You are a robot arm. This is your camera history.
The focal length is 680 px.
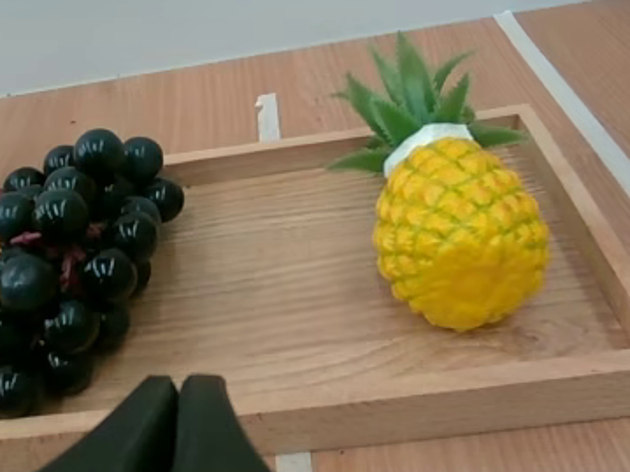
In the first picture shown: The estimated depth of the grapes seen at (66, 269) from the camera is 24.8 centimetres.
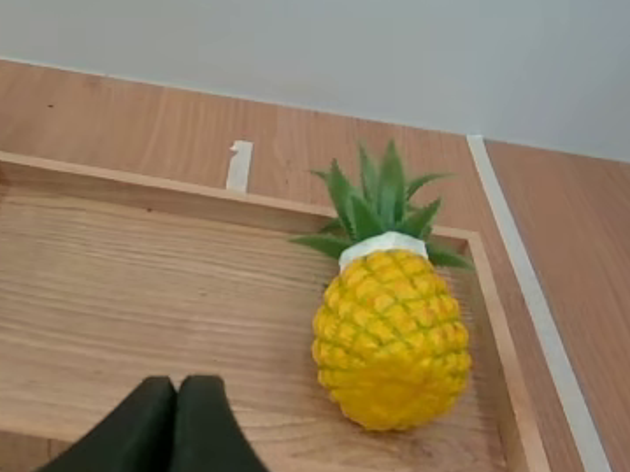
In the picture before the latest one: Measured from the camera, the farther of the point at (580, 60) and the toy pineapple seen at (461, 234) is the point at (580, 60).
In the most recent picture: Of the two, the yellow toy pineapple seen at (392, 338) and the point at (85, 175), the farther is the point at (85, 175).
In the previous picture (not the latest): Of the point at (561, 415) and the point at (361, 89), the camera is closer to the point at (561, 415).
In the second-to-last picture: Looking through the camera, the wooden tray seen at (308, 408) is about 22.2 centimetres away.
